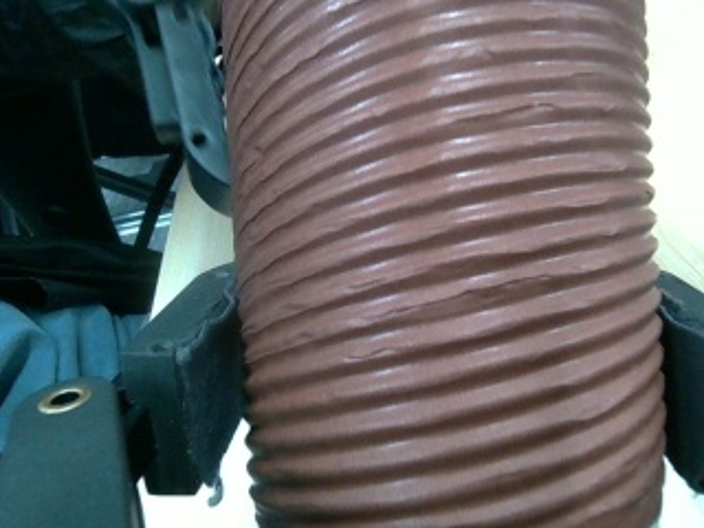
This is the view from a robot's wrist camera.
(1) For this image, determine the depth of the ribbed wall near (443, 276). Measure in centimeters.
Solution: Maybe 5.6 cm.
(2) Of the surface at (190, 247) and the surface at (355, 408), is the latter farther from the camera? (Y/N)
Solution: N
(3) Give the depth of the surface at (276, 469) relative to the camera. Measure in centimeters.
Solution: 6.7 cm, roughly.
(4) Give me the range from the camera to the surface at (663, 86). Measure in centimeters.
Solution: The camera is 29.9 cm from the surface at (663, 86).
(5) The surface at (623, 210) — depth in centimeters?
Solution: Somewhere near 6.1 cm.
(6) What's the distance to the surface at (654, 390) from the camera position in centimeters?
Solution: 6.3 cm.
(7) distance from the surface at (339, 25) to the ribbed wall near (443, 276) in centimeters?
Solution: Roughly 3.4 cm in a straight line.
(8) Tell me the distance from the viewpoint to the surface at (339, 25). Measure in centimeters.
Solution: Close to 6.1 cm.
